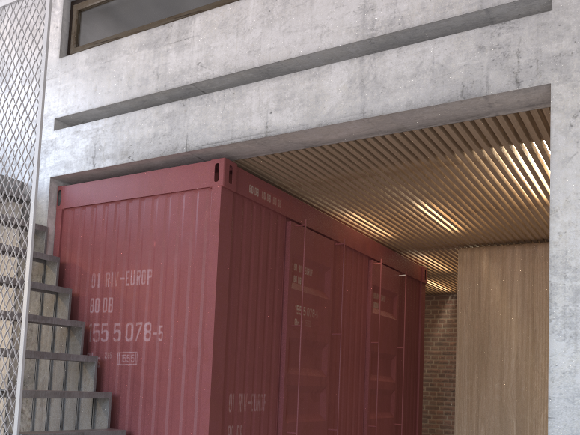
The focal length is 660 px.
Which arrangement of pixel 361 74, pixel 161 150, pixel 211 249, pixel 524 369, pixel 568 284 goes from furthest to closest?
pixel 524 369 > pixel 161 150 > pixel 211 249 > pixel 361 74 > pixel 568 284

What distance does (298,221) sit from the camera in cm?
627

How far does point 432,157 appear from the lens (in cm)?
527

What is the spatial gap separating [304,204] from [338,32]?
1913 millimetres

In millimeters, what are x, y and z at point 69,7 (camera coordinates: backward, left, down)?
(-6664, 2092, -1957)

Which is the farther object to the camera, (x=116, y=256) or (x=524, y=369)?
(x=524, y=369)

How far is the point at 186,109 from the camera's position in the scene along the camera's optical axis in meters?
5.47

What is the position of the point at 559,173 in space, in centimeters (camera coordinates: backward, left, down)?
(-385, -154, -24)

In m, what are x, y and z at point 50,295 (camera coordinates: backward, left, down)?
(-5.83, 2.14, 0.69)

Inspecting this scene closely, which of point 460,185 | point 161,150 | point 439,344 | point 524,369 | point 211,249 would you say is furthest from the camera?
point 439,344

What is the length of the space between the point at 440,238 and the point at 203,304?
3760 mm

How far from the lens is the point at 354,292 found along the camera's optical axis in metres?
7.26

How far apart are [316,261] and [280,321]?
859 mm

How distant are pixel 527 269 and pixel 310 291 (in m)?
2.84

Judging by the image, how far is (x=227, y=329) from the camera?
516 centimetres

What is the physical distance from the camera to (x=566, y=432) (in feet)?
11.3

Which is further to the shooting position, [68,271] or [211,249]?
[68,271]

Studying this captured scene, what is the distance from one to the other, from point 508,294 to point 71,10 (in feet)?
18.1

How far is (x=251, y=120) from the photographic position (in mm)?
5103

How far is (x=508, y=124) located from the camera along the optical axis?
4.64 meters

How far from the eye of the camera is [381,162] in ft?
18.0

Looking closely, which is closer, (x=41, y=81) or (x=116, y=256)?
(x=41, y=81)

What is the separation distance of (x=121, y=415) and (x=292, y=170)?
250cm
